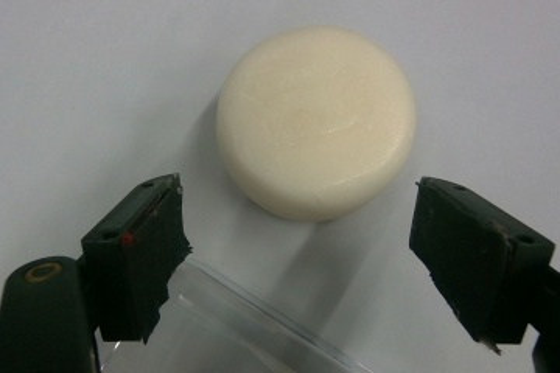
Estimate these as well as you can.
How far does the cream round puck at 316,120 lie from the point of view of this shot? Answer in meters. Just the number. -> 0.106
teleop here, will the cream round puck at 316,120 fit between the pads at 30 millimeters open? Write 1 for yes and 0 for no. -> 0
